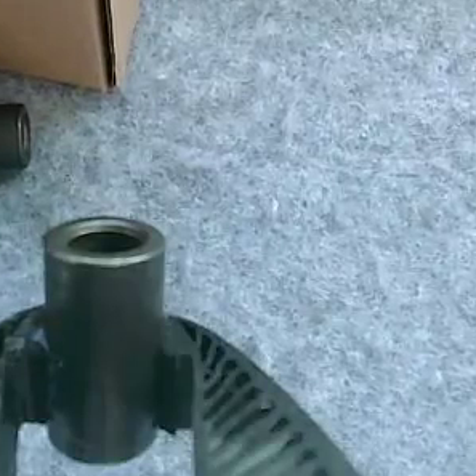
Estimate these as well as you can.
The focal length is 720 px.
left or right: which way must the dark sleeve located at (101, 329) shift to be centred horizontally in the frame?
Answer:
Right.
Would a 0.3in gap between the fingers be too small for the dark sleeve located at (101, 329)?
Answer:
Yep.
